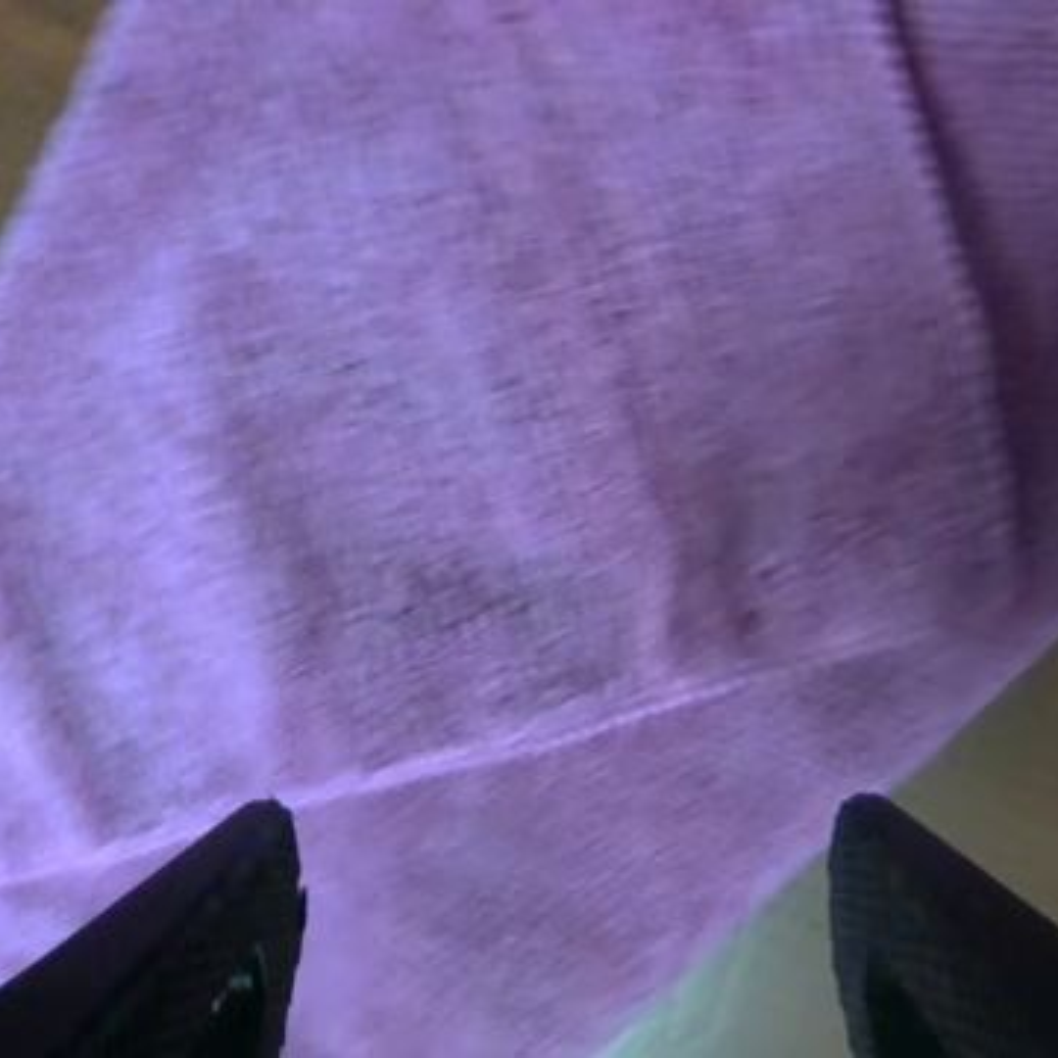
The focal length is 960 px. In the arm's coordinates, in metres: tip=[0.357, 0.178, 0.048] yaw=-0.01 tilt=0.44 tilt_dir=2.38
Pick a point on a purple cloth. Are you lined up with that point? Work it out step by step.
Purple cloth: pixel (551, 421)
Spot straight below the gripper: (675, 703)
Error right in the image ≈ -0.020 m
Error up in the image ≈ 0.044 m
Image right, in the arm's axes = (cos(yaw), sin(yaw)) = (cos(-0.01), sin(-0.01)) = (1.000, -0.010)
Image up, in the arm's axes = (-sin(yaw), cos(yaw)) = (0.010, 1.000)
Move = error right × image right + error up × image up = -0.020 × (1.000, -0.010) + 0.044 × (0.010, 1.000) = (-0.020, 0.044) m
Goal = tip + move = (0.357, 0.178) + (-0.020, 0.044) = (0.337, 0.222) m
Distance to move = √((-0.020)² + 0.044²) = 0.048 m
Lined up (within 0.02 m)? 0.048 ≥ 0.02, so no
